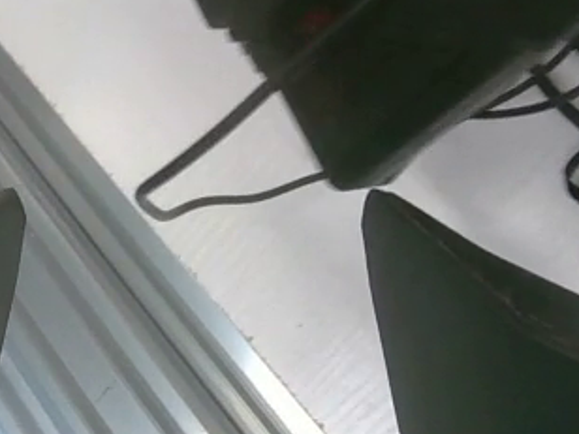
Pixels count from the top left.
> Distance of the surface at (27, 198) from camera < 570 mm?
yes
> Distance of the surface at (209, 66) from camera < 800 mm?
yes
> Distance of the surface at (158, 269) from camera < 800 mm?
yes
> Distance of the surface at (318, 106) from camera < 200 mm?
yes
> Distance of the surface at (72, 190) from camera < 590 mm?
yes
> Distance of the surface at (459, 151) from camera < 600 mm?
yes
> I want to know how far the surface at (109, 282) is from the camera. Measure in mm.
around 350 mm
